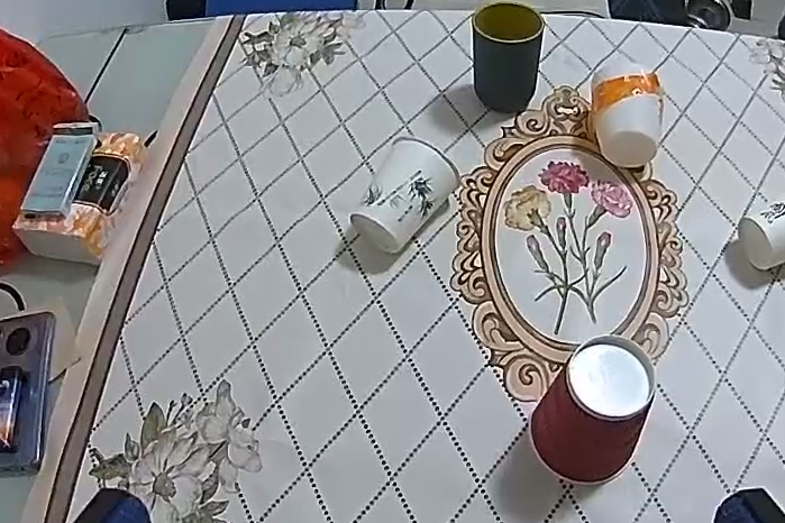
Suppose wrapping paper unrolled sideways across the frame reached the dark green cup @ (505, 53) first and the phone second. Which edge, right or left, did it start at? Right.
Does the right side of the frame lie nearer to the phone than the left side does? No.
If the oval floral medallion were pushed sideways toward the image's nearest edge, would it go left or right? Right.
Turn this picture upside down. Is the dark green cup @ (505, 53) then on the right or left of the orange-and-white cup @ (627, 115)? Right.
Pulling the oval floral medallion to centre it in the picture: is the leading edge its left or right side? Left.
